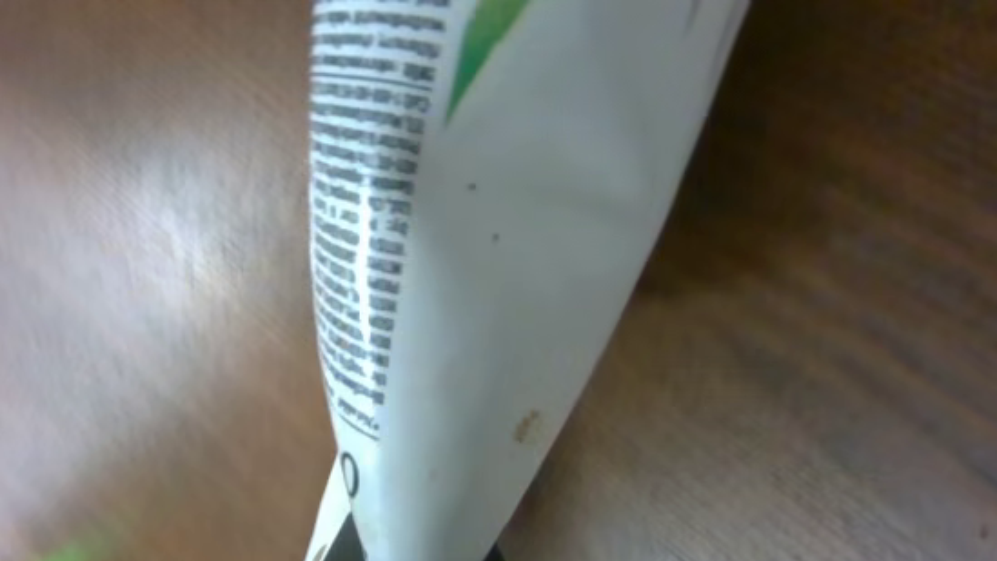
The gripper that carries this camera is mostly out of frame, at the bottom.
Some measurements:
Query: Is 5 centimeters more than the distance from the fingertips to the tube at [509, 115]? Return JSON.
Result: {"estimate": false}
